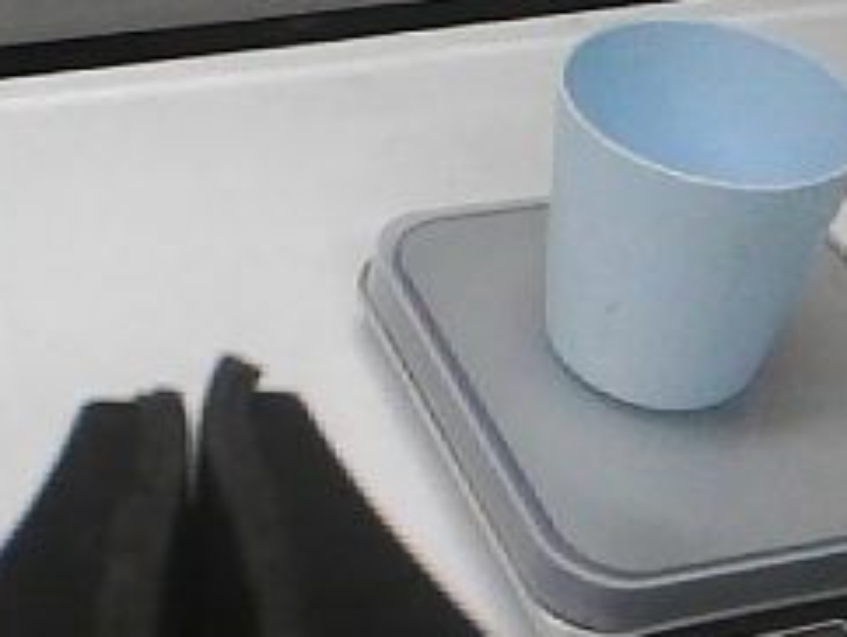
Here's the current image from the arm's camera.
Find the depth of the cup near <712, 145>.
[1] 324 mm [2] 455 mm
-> 2
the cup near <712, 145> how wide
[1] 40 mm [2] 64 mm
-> 2
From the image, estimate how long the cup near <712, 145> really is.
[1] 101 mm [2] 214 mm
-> 1
